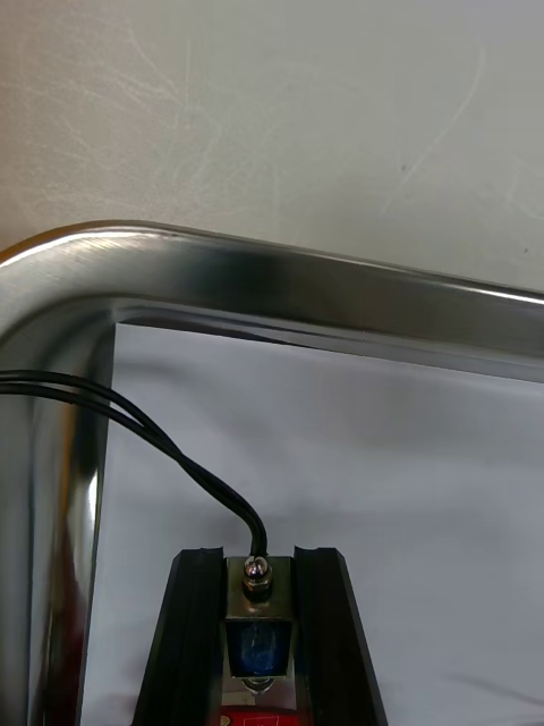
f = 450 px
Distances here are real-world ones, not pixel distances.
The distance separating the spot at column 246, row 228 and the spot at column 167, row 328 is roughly 2.9cm.
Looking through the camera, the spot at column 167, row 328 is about 10.3cm away.
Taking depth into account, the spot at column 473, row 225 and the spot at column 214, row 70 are 6.9cm apart.
